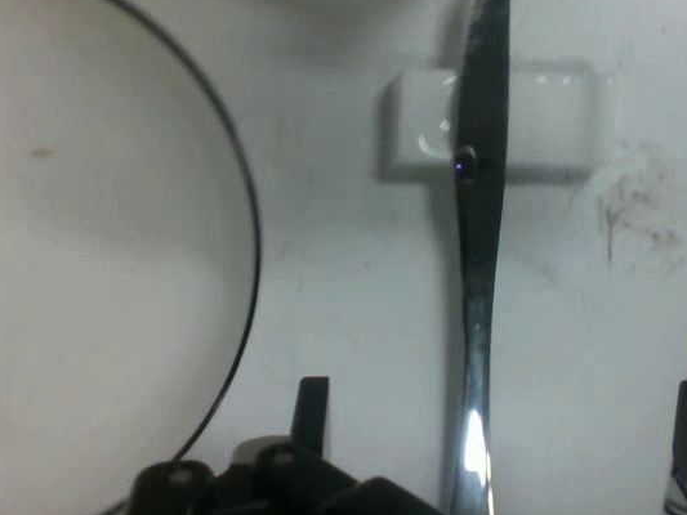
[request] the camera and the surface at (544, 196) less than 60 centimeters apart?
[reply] yes
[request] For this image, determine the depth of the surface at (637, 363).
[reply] Roughly 27.6 centimeters from the viewpoint.
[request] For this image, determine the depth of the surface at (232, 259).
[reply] Roughly 27.3 centimeters.
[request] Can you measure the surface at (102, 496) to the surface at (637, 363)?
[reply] ~19.0 centimeters
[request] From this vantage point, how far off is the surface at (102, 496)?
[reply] 26.6 centimeters or so.
